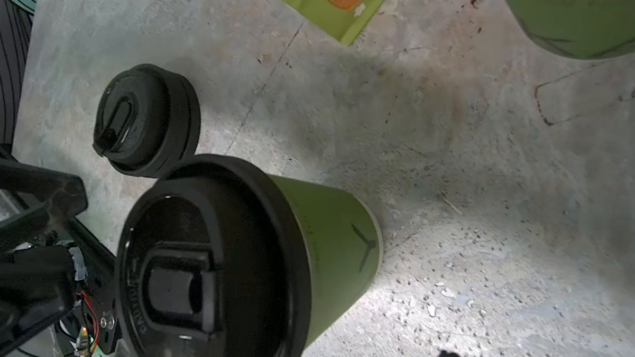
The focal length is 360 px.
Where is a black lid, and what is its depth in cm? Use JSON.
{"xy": [148, 110], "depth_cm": 28.0}
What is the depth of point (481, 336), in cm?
18.2
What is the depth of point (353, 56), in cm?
22.9
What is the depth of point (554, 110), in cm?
16.9
